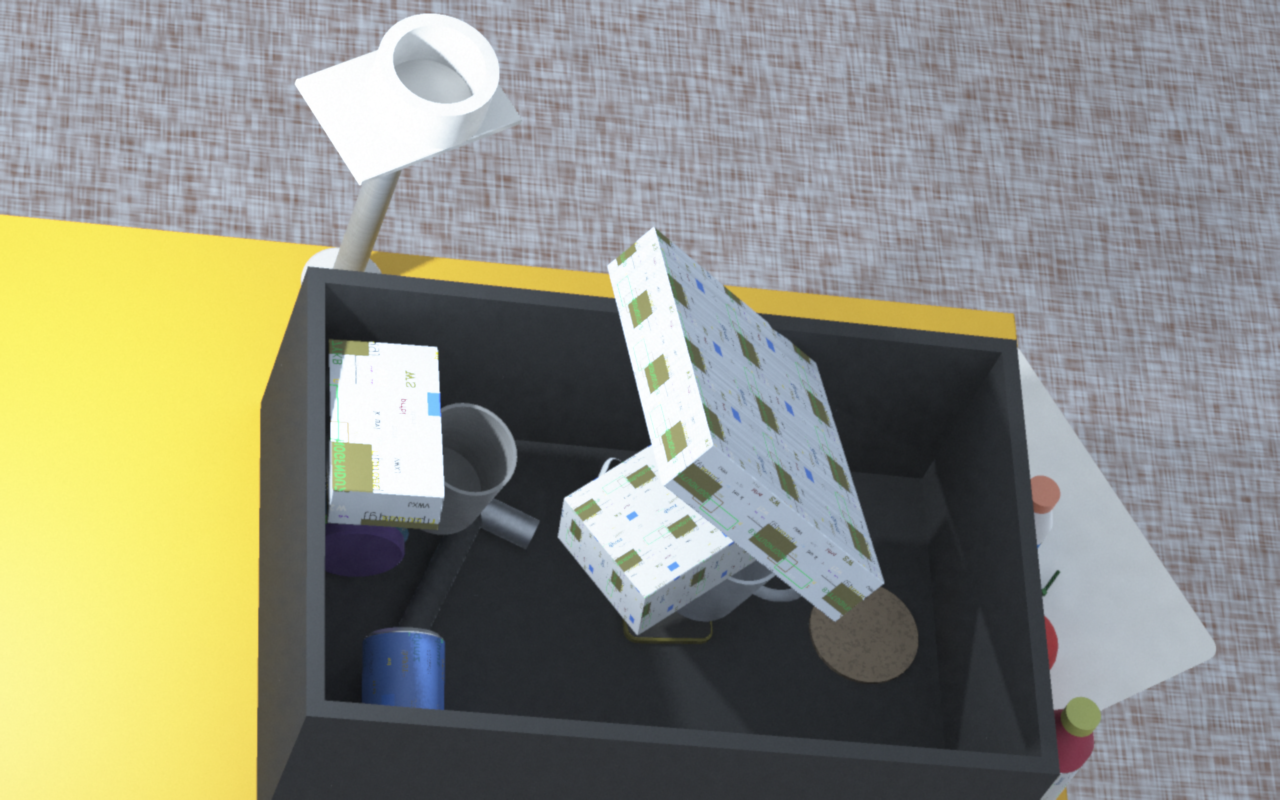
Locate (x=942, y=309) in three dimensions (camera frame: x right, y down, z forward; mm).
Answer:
(273, -82, 3677)

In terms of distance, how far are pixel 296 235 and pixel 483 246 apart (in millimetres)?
210

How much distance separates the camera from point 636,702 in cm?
338.9

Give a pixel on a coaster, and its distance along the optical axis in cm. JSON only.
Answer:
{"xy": [867, 639], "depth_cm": 347.2}

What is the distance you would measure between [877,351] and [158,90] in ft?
4.504

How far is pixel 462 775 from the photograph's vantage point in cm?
316.2

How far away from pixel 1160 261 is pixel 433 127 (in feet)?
5.538

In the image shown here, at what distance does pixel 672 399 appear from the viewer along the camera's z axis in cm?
311.6

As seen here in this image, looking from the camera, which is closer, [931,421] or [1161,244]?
[931,421]

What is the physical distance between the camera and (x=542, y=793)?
125.82 inches

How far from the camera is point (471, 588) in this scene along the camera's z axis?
11.170ft

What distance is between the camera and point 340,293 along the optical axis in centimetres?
327.6

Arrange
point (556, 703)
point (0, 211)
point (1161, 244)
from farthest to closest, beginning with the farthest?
point (1161, 244)
point (0, 211)
point (556, 703)

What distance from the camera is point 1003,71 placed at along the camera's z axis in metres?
4.827

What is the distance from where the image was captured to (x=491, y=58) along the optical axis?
326.8cm

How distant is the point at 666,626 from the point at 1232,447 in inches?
54.34

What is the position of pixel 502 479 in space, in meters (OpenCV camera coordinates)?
(-0.112, 0.064, 3.308)

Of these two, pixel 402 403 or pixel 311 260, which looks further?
pixel 311 260
